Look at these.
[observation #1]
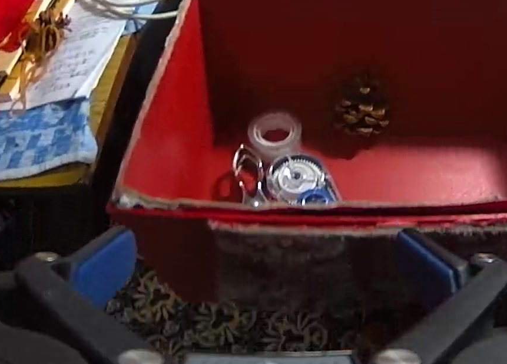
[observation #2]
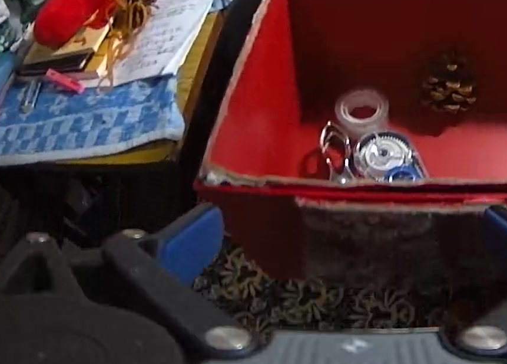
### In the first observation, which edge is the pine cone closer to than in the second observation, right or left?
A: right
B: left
B

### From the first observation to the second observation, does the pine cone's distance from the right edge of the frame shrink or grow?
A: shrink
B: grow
A

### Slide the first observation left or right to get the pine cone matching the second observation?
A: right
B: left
A

